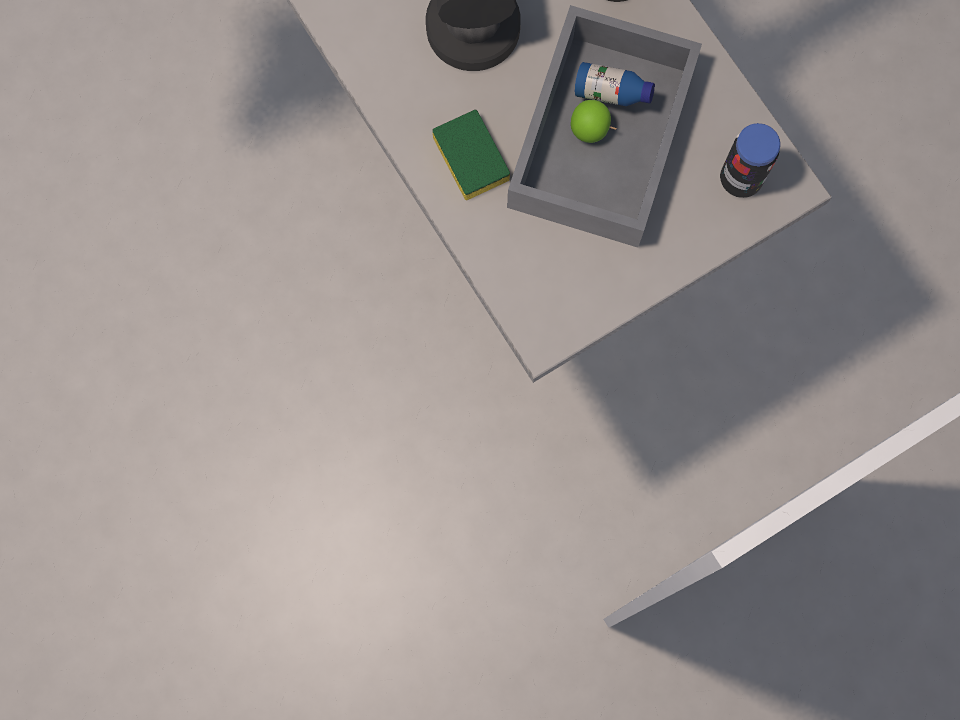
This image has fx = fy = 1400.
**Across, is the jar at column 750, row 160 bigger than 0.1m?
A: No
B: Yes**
A: No

